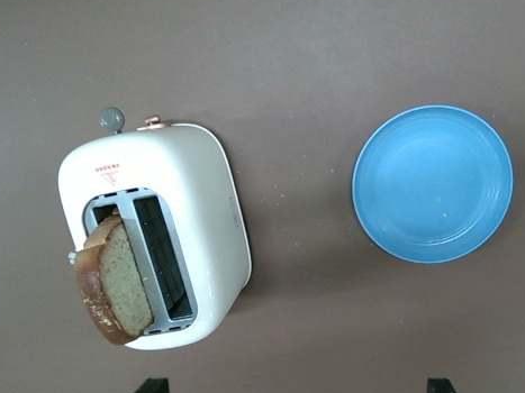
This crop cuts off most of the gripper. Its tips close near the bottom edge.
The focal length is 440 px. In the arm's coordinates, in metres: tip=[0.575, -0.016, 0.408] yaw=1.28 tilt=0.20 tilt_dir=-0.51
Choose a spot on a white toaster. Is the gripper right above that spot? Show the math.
White toaster: pixel (162, 234)
Where the gripper would land: (332, 181)
Gap right in the image: about -0.178 m
Gap up in the image: about -0.031 m
Image right, in the arm's axes = (cos(yaw), sin(yaw)) = (cos(1.28), sin(1.28)) = (0.287, 0.958)
Image up, in the arm's axes = (-sin(yaw), cos(yaw)) = (-0.958, 0.287)
Move = gap right * image right + gap up * image up = -0.178 * (0.287, 0.958) + (-0.031) * (-0.958, 0.287) = (-0.021, -0.179) m
Target = tip + move = (0.575, -0.016) + (-0.021, -0.179) = (0.554, -0.195) m
Length of the move = sqrt((-0.021)^2 + (-0.179)^2) = 0.180 m
Lined up (within 0.02 m)? 0.180 >= 0.02, so no
